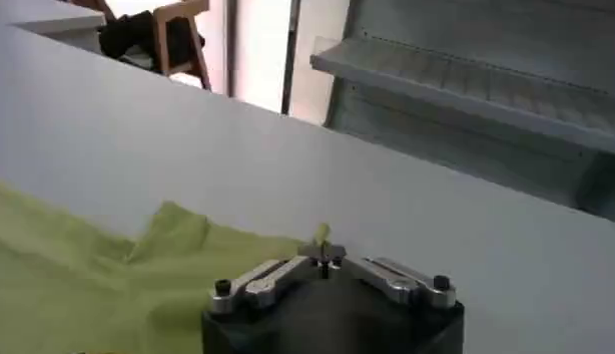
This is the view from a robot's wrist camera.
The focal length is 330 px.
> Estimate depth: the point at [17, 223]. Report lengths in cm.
about 22.8 centimeters
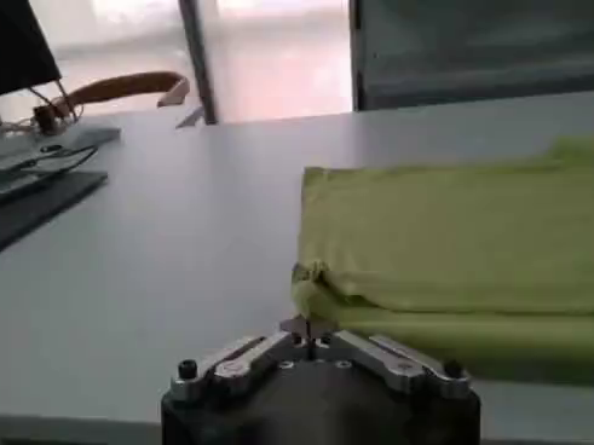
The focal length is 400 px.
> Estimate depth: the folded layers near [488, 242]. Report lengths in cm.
about 31.6 centimeters
